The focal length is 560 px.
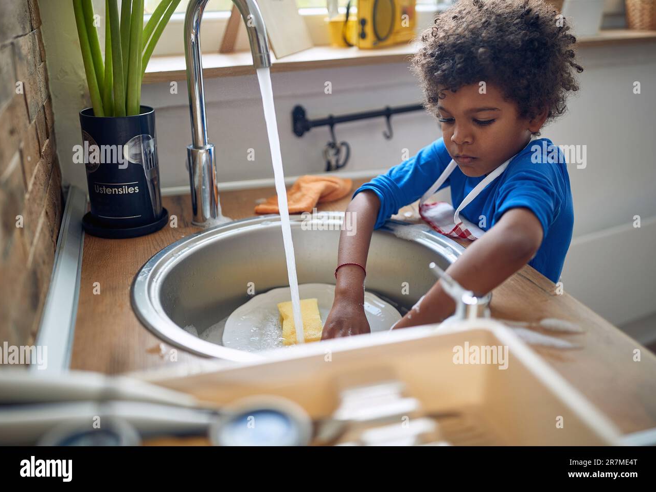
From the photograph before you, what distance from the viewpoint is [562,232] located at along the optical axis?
1057 millimetres

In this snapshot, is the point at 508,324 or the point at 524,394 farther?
the point at 508,324

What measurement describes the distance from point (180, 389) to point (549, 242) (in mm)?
816

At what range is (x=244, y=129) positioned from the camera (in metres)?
1.39

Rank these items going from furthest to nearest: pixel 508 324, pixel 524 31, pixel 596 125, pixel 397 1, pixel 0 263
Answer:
pixel 596 125
pixel 397 1
pixel 524 31
pixel 508 324
pixel 0 263

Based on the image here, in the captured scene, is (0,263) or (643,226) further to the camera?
(643,226)

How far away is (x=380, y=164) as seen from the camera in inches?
62.0

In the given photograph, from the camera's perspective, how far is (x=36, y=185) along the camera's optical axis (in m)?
0.83

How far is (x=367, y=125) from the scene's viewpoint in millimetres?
1526

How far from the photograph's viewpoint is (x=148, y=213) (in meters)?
1.06

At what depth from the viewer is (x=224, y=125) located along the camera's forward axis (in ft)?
4.50

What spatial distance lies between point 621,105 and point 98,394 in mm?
1997

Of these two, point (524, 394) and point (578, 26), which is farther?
point (578, 26)

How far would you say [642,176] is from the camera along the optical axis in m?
2.07

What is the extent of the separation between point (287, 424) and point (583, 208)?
185 centimetres

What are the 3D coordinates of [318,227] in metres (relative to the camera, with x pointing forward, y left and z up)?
(1.18, 0.02, 0.04)

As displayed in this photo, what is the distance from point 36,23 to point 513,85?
0.88m

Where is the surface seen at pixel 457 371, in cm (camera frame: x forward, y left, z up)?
(51, -12, -11)

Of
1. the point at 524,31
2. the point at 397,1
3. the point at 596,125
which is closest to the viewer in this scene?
the point at 524,31

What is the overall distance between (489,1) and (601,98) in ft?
3.44

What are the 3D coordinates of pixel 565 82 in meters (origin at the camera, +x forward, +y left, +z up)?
(1.06, -0.45, 0.31)

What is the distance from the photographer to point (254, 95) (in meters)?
1.35

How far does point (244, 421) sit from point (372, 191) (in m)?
0.72
